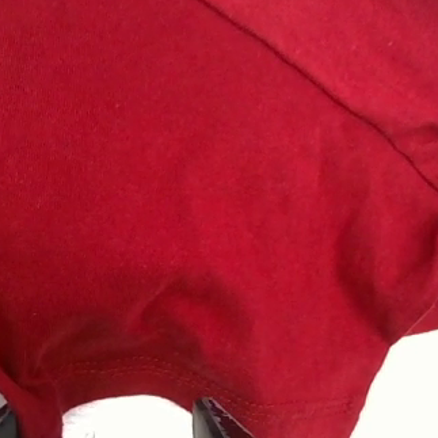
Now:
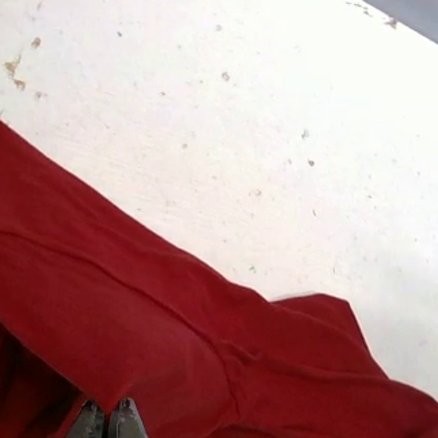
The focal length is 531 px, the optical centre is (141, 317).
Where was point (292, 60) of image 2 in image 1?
out of view
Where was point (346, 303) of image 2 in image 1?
out of view
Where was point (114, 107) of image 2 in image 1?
out of view
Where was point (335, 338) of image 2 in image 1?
out of view
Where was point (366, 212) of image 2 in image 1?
out of view
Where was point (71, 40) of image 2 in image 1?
out of view
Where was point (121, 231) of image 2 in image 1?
out of view
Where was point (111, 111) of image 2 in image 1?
out of view
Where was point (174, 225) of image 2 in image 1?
out of view
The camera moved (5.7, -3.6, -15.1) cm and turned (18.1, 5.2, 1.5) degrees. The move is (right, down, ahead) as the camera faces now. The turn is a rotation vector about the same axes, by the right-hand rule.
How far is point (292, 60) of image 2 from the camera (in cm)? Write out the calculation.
Same point in image 1: out of view, so can't triangulate
Depth ≈ 48.8 cm
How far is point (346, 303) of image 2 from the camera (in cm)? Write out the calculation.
Same point in image 1: out of view, so can't triangulate
Depth ≈ 45.2 cm
